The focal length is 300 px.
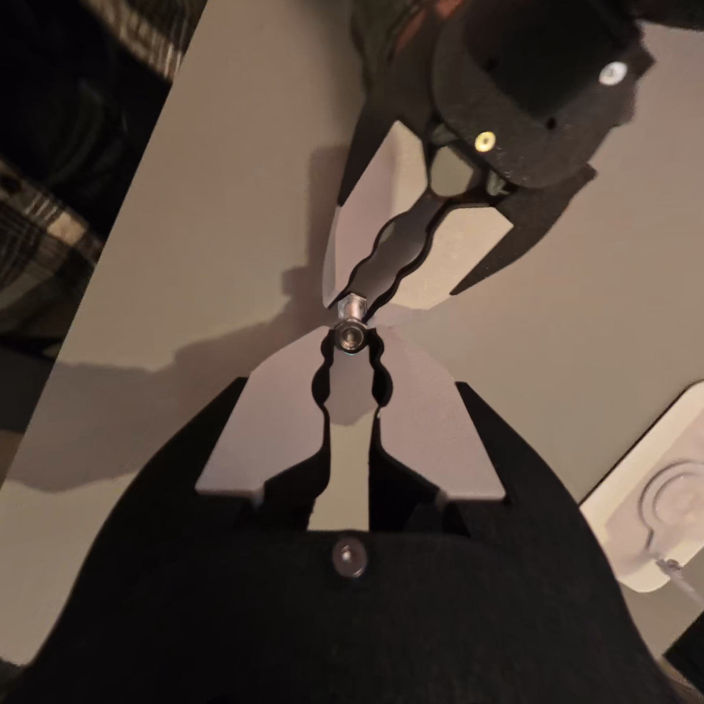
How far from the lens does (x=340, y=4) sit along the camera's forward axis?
207 mm

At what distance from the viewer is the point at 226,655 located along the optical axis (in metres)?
0.039

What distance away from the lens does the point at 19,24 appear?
17.4cm

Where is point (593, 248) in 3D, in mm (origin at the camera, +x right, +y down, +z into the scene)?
(212, -91, 259)

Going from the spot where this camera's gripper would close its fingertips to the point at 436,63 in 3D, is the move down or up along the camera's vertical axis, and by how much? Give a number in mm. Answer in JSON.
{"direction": "up", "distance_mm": 96}

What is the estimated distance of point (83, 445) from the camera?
257 mm

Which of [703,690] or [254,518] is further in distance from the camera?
[703,690]

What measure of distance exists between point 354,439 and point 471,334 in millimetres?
145

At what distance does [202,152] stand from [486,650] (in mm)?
290

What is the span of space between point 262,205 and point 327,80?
0.101m

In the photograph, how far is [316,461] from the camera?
0.070 meters

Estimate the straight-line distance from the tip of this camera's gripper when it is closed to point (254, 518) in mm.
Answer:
95

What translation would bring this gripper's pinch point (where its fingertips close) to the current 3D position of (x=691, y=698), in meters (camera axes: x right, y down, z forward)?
(1.066, 1.095, 0.783)

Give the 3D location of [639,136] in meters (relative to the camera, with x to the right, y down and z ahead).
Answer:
(0.236, -0.177, 0.243)

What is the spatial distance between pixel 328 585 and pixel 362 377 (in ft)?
0.727

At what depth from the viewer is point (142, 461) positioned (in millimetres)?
265

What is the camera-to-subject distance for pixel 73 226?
0.266m

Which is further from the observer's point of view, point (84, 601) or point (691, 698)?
point (691, 698)

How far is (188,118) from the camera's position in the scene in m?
0.213

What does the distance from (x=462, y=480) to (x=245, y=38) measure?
0.990 ft

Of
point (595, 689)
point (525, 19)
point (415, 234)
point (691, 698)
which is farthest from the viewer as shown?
point (691, 698)

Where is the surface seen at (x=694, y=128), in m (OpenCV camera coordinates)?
(0.284, -0.186, 0.245)

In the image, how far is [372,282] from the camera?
250 mm

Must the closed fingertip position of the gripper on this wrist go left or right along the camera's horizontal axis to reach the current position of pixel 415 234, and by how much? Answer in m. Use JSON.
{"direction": "right", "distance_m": 0.052}

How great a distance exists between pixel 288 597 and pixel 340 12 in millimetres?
321

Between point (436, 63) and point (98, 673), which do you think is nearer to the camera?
point (98, 673)

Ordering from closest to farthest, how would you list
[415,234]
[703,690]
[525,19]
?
1. [525,19]
2. [415,234]
3. [703,690]
